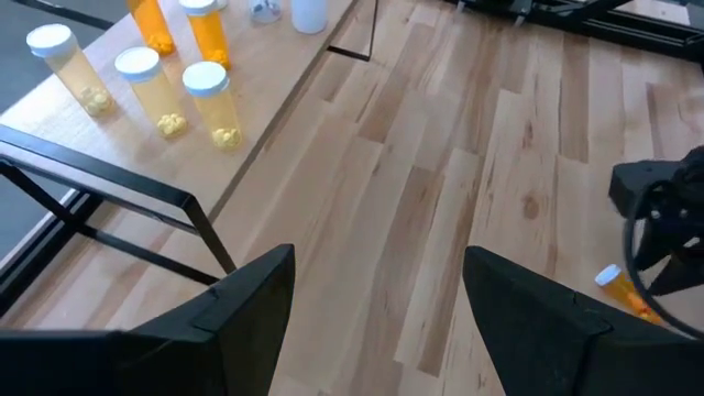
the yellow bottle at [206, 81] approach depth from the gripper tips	13 cm
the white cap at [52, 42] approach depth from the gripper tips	15 cm
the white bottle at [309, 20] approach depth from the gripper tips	28 cm
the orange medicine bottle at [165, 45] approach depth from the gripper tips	25 cm
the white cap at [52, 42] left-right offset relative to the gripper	21 cm to the left
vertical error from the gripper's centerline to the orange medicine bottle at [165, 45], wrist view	8 cm up
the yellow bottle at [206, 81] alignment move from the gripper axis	10 cm to the left; 5 cm up
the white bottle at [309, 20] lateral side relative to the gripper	left
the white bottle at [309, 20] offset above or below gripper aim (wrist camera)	10 cm up
